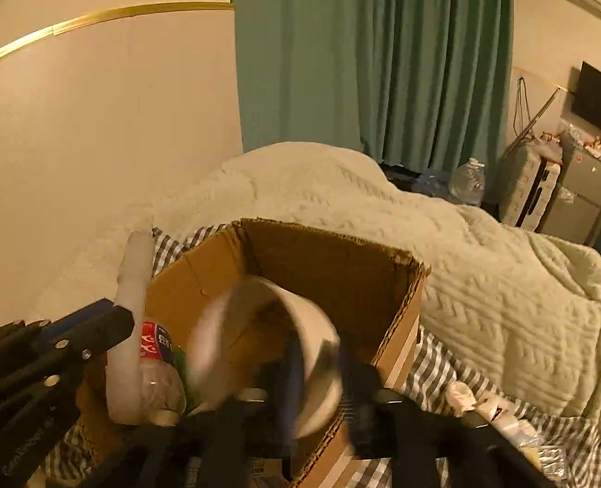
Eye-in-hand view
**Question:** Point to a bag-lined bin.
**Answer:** I can't see the bag-lined bin here.

**Question:** Point to a checked bedsheet.
**Answer:** (417, 372)

